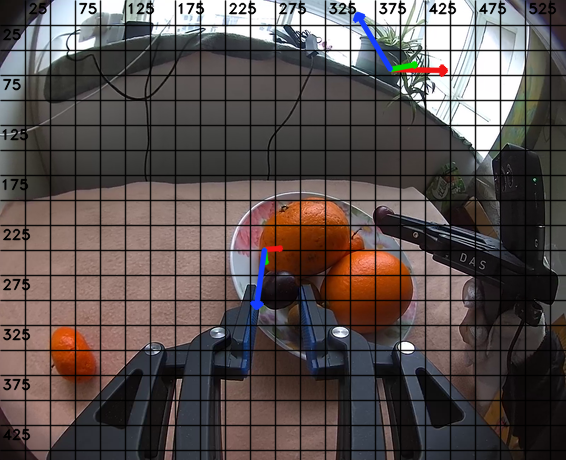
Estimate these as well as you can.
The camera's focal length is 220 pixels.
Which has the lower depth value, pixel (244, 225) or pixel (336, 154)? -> Pixel (244, 225).
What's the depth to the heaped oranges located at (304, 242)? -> Approximately 0.141 m.
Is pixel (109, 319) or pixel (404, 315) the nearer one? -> Pixel (109, 319).
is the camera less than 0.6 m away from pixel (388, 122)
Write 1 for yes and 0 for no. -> 1
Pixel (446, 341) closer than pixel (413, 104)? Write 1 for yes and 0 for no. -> 1
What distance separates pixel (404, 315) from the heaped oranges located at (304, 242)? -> Approximately 0.117 m.
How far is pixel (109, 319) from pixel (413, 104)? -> Approximately 0.514 m.
